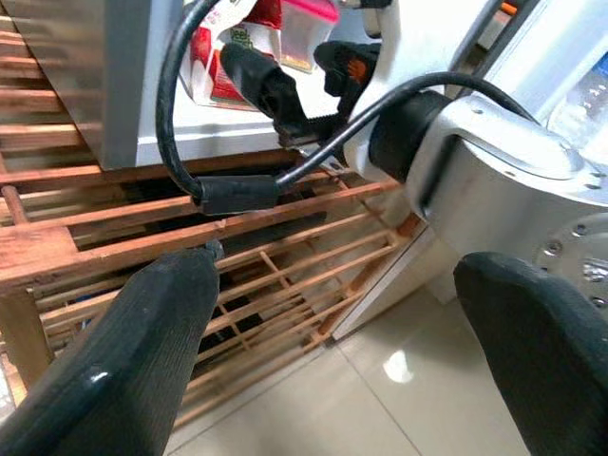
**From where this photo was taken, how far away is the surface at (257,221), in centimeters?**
It's about 30.9 cm away.

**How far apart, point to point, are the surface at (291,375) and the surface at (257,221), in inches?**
Around 26.0 in, point to point.

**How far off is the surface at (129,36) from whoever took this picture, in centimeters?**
Close to 20.4 cm.

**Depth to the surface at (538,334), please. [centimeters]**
Maybe 7.1 cm.

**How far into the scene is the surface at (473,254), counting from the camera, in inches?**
About 3.9 in.

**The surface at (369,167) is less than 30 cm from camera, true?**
yes

